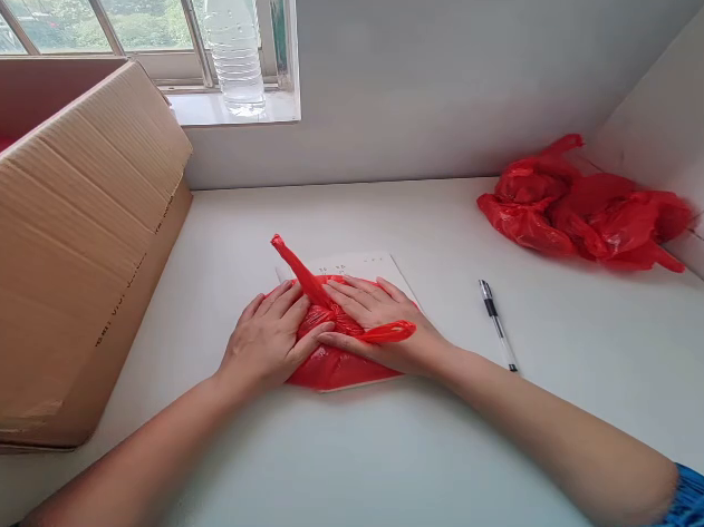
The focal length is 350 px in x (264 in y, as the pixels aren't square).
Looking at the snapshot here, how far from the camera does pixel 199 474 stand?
1.040ft

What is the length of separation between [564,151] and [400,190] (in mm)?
294

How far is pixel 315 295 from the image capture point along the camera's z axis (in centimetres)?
41.2

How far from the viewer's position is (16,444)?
26.9 centimetres

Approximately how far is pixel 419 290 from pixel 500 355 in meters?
0.127

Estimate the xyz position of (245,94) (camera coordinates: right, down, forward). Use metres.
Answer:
(-0.159, -0.331, 0.469)

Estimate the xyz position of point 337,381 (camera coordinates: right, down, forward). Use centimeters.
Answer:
(-1.9, 15.6, 38.0)

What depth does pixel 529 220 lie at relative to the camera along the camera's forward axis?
0.525 m

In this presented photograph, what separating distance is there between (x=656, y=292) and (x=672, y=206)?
0.549ft

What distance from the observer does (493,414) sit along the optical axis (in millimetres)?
353

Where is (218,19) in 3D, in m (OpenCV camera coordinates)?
(-0.159, -0.387, 0.361)

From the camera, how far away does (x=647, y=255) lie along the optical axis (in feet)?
1.701

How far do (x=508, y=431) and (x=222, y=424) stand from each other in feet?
0.830

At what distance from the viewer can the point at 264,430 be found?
1.155 ft

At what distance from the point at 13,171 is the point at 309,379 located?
1.116 feet

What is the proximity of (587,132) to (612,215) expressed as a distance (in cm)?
23.0

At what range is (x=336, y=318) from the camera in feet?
1.322

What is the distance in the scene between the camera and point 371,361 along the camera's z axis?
15.11 inches
